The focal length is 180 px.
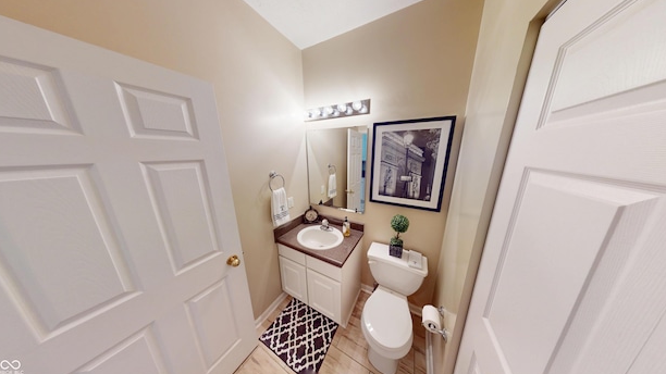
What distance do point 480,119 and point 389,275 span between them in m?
1.24

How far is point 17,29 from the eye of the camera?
0.49 meters

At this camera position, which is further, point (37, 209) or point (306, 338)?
point (306, 338)

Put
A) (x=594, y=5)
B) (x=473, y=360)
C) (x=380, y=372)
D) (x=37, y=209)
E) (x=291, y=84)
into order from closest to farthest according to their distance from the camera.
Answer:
(x=594, y=5)
(x=37, y=209)
(x=473, y=360)
(x=380, y=372)
(x=291, y=84)

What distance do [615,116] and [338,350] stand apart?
1.82 meters

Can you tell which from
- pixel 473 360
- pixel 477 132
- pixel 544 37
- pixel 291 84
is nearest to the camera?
pixel 544 37

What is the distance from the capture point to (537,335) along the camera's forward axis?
44cm

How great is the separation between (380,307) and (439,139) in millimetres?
1317

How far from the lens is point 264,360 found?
1.35m

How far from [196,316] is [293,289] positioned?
877mm

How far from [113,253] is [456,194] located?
5.60 ft

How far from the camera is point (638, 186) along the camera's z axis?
0.92 feet

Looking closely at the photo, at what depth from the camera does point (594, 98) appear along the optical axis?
0.35m

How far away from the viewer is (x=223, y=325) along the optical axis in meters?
1.13

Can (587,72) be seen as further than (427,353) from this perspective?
No

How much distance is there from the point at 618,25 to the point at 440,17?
1.14m

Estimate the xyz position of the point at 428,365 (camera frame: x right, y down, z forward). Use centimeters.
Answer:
(71, 130, 126)

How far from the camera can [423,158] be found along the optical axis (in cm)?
132

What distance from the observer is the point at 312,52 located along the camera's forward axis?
1.59 metres

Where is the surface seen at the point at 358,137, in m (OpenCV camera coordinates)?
(0.24, -0.44, 1.53)

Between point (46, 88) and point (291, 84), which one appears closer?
point (46, 88)

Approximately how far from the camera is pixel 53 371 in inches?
24.3

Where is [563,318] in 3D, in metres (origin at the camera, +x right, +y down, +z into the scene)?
(0.52, 0.29, 0.37)
